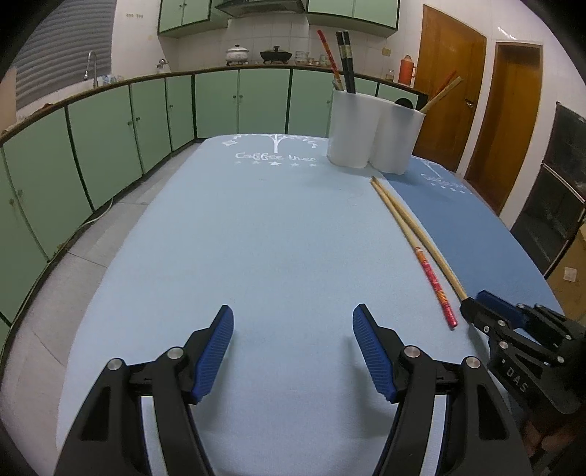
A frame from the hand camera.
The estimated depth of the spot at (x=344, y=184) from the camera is 288 millimeters.
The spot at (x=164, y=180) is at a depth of 1346 millimeters.
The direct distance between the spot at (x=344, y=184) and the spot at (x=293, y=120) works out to 1814 millimeters.
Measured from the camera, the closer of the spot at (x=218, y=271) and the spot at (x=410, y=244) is the spot at (x=218, y=271).
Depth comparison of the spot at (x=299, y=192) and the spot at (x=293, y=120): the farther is the spot at (x=293, y=120).
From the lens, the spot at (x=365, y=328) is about 100 millimeters away.
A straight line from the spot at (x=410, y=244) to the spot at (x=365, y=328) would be 144 millimeters long.
